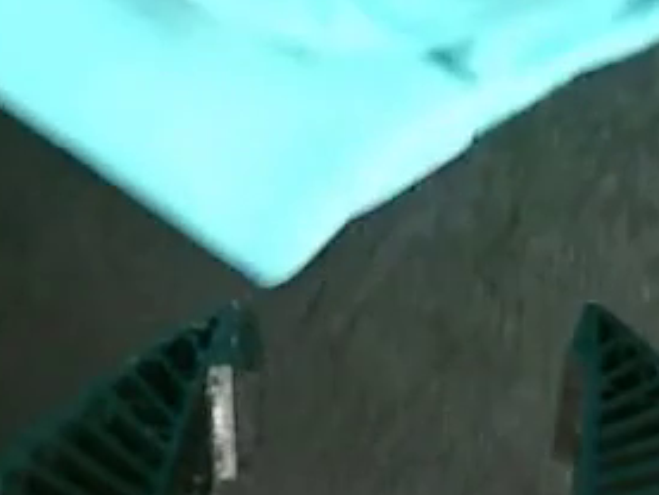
Operator: Q: distance between pixel (x=429, y=224) and pixel (x=341, y=239) in mm? Write numbers in words.
Robot: Fifteen millimetres
Operator: Q: distance between pixel (x=241, y=124) and pixel (x=512, y=189) in mm? Write numbers in words.
Robot: Forty-five millimetres
Operator: Q: distance between pixel (x=146, y=98) and pixel (x=531, y=427) in mm? Write numbers in words.
Robot: Ninety-nine millimetres
Operator: Let me know whether pixel (x=241, y=124) is farther from the camera than 80 millimetres.
Robot: Yes
Operator: Give the depth of pixel (x=512, y=189) relative to the camera. I need it in mm. Write numbers in words.
Robot: One hundred seventy-seven millimetres
Operator: Check whether the distance from the camera to pixel (x=531, y=427) is below 100 millimetres.
Robot: No
Operator: What is the distance between the camera and pixel (x=341, y=239) in mm? Write numbers in words.
Robot: One hundred eighty-five millimetres
Operator: How far into the scene is pixel (x=429, y=224), counting from the camera in mm? Write numbers in words.
Robot: One hundred eighty-two millimetres
